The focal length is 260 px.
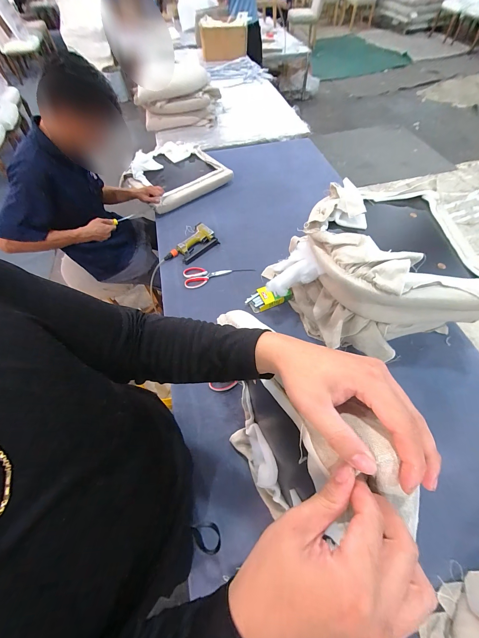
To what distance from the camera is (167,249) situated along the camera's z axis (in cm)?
113.2

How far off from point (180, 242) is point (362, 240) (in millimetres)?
775

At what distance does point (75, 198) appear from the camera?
91.6cm

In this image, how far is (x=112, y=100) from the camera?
2.999 feet

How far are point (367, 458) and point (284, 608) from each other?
0.374ft

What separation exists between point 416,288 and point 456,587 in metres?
0.653

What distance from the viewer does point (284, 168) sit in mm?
1584

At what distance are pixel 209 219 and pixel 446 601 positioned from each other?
141.3 cm

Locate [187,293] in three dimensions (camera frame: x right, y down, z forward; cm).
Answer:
(-20.7, -10.3, 102.4)

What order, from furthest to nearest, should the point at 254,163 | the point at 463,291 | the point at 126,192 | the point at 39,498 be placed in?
the point at 254,163 > the point at 126,192 > the point at 463,291 > the point at 39,498

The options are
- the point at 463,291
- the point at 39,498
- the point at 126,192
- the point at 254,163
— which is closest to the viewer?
the point at 39,498

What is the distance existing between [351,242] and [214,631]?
27.75 inches

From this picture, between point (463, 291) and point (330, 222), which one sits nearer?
point (463, 291)

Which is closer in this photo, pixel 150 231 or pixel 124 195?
pixel 124 195

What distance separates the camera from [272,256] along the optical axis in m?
1.078

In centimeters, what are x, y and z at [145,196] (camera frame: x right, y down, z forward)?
(-43.4, -56.7, 118.4)

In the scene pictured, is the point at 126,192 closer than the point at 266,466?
No

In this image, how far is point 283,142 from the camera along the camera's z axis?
1.647m

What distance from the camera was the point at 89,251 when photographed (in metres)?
1.132

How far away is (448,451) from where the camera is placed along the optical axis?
702mm

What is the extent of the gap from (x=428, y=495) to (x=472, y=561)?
0.129 metres

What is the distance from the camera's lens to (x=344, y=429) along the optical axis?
0.211 m

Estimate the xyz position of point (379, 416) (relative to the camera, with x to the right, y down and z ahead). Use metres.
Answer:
(0.115, 0.080, 0.210)
